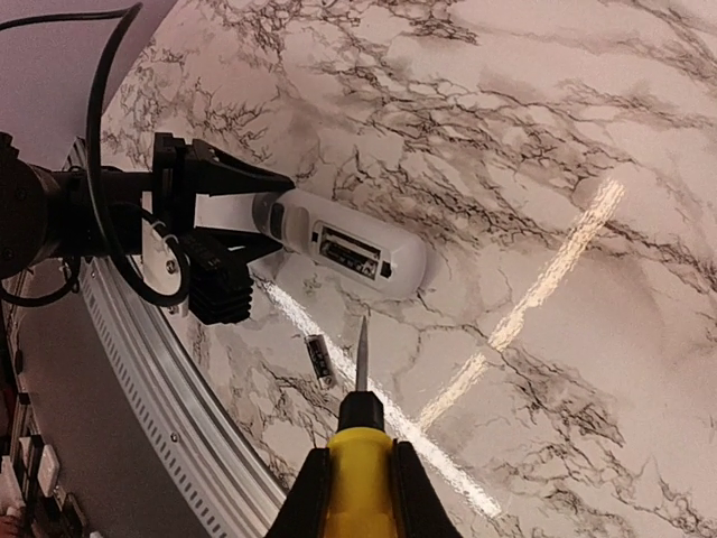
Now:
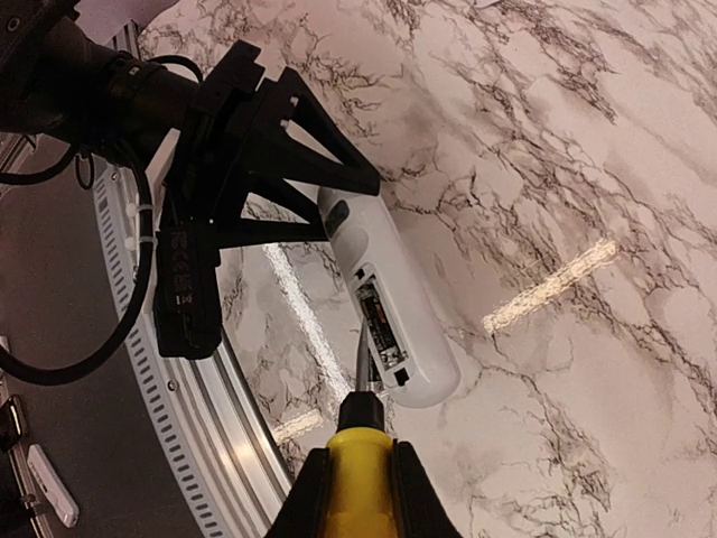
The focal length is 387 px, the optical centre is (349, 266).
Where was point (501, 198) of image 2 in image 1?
[387, 163]
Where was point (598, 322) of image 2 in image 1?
[526, 241]
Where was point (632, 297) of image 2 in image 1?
[556, 201]
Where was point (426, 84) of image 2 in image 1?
[299, 94]
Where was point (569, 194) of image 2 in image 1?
[451, 129]
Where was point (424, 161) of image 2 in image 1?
[312, 161]
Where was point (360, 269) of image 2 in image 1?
moved
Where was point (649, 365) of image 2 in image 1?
[605, 265]
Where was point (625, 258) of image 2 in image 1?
[532, 164]
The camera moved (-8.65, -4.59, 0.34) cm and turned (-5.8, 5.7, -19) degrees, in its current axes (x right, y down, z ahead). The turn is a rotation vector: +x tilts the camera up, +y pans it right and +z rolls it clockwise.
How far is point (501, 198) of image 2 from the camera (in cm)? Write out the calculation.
In image 1: (387, 163)
Lens distortion: too large to triangulate
Depth: about 27.6 cm
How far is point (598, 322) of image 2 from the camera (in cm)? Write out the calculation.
In image 1: (526, 241)
Lens distortion: too large to triangulate
Depth: about 23.8 cm
